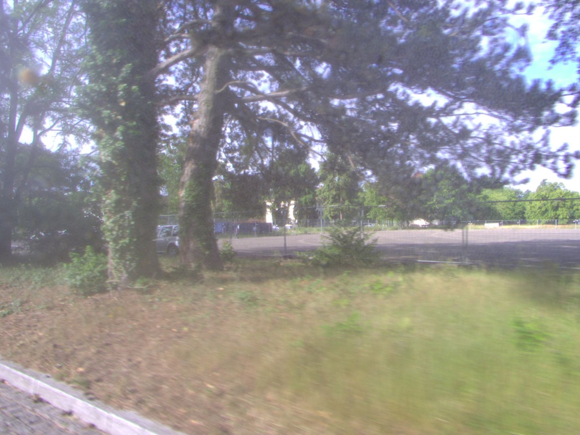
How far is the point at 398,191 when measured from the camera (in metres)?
10.3

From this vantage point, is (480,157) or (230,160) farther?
(230,160)

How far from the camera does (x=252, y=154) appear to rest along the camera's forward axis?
13.9m

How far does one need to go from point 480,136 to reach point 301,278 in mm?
4932

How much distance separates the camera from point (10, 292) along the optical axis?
7.12 metres

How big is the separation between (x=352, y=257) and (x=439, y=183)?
320 centimetres

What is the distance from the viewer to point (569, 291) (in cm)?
576

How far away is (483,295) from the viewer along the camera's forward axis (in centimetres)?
544

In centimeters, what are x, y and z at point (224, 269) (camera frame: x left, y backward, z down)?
(159, -932, 123)

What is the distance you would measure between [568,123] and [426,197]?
4.04 m

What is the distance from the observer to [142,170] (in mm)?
6889

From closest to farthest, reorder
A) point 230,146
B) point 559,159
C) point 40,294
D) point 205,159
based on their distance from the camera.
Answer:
point 40,294
point 559,159
point 205,159
point 230,146

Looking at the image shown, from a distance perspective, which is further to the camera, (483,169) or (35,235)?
(35,235)

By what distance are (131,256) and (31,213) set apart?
8.24 meters

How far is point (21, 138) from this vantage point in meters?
14.3

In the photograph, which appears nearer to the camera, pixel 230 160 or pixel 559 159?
pixel 559 159

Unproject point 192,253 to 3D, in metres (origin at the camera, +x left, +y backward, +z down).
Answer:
(2.23, -8.73, 0.79)

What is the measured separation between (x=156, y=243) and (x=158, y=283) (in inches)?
31.3

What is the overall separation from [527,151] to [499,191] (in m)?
1.55

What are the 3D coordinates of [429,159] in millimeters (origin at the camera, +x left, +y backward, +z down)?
(-3379, -8858, -1335)

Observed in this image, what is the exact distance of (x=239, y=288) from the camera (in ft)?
20.7

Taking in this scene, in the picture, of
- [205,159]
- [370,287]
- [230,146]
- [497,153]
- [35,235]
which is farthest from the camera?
[230,146]

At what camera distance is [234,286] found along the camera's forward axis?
255 inches
